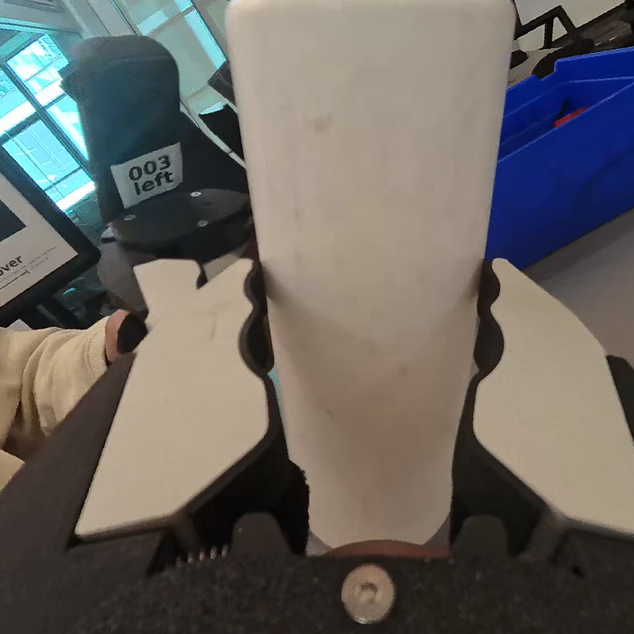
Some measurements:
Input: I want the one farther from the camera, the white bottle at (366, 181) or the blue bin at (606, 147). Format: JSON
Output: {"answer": "blue bin"}
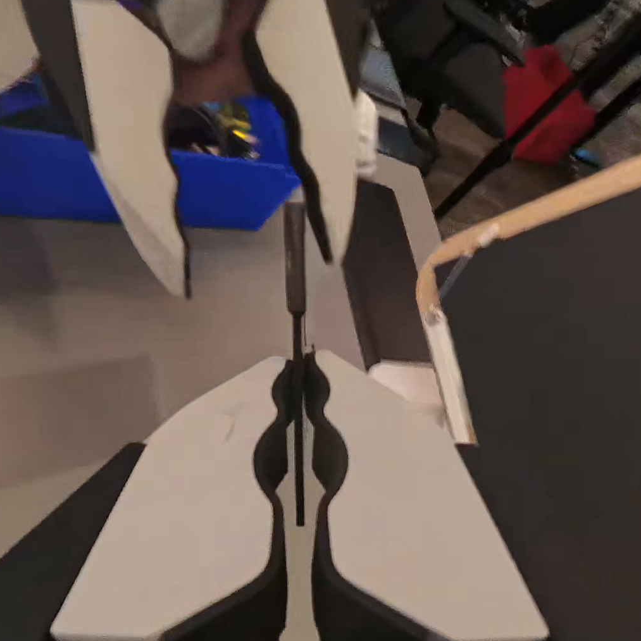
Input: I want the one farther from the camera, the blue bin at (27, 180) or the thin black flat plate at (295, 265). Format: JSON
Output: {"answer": "blue bin"}
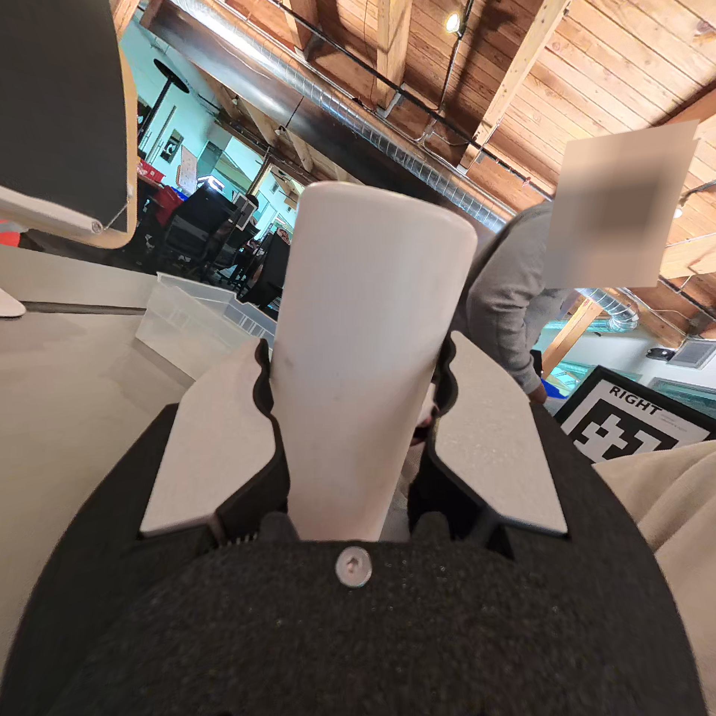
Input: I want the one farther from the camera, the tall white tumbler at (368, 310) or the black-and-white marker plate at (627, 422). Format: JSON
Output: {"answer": "black-and-white marker plate"}
